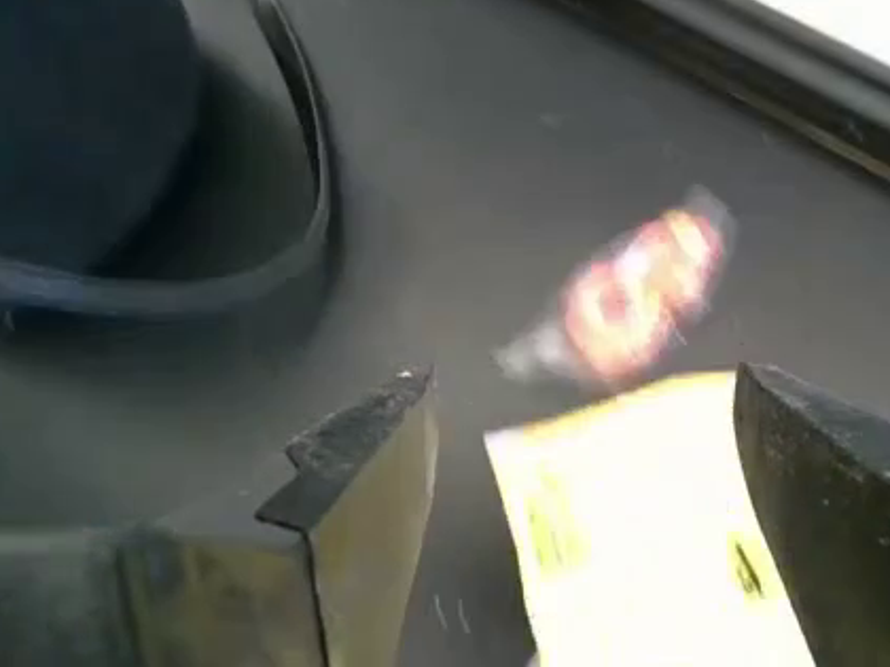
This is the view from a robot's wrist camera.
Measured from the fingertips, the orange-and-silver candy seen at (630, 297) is 10 cm away.
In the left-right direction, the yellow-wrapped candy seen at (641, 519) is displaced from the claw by 2 cm to the right.
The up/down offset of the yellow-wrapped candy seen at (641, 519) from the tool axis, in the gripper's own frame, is 6 cm down.
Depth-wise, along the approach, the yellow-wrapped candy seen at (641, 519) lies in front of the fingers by 4 cm.
